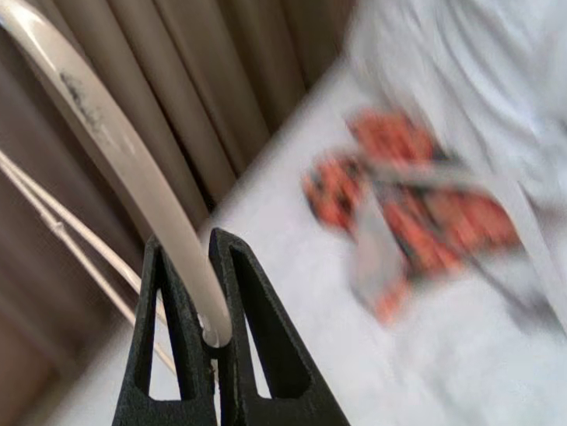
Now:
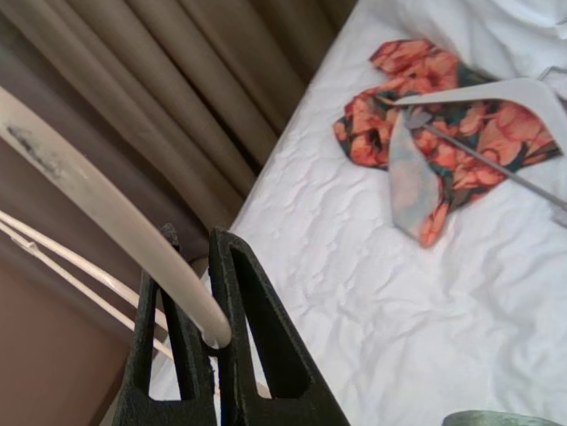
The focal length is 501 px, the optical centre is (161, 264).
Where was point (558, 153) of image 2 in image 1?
[522, 252]
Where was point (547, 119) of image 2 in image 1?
[514, 216]
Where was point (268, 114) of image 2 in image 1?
[232, 156]
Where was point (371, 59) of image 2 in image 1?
[347, 124]
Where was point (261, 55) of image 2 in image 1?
[237, 99]
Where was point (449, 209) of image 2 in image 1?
[408, 285]
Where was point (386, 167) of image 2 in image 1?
[351, 231]
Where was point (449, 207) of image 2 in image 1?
[409, 284]
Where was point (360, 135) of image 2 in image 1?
[328, 195]
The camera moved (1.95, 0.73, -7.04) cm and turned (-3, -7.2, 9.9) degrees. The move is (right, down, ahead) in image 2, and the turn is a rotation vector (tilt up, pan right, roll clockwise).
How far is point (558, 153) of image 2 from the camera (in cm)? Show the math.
Match in image 1: (522, 252)
Lens distortion: too large to triangulate
Depth ≈ 75.9 cm
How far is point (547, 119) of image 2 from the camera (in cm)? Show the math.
Match in image 1: (514, 216)
Lens distortion: too large to triangulate
Depth ≈ 73.5 cm
